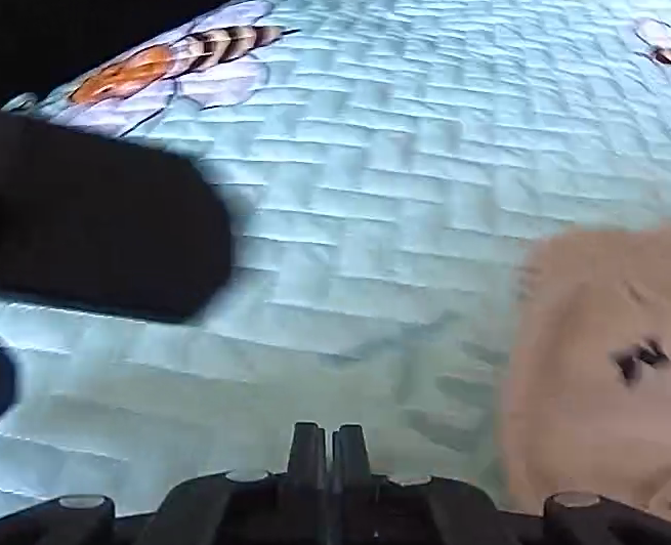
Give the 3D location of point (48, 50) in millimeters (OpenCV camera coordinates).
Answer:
(-175, -136, 434)

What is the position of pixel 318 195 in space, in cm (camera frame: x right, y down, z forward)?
(-0.7, -3.0, 29.3)

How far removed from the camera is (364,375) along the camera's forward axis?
0.216m

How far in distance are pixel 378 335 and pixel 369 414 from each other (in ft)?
0.106

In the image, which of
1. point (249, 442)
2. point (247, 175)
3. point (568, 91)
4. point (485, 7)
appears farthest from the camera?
point (485, 7)

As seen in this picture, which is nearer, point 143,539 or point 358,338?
point 143,539

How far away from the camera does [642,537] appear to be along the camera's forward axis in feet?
0.261

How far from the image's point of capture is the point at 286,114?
0.347 metres

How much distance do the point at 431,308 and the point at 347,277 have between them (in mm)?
31

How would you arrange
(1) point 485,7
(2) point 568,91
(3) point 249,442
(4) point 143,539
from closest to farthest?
(4) point 143,539, (3) point 249,442, (2) point 568,91, (1) point 485,7

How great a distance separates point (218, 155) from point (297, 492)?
23.4 centimetres

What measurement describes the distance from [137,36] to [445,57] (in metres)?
0.208

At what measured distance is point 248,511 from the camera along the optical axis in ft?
0.320

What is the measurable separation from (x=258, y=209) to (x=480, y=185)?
3.44 inches

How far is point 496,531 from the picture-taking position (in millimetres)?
83

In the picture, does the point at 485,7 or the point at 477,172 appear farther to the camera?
the point at 485,7

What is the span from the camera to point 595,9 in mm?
486

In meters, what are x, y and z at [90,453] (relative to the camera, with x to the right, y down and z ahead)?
(-0.065, 0.048, 0.193)

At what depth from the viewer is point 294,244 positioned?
0.879 ft

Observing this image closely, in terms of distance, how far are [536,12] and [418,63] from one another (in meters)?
0.128

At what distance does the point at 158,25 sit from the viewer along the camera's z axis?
49.0 cm

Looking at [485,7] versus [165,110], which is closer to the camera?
[165,110]

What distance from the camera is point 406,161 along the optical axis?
31.2 cm
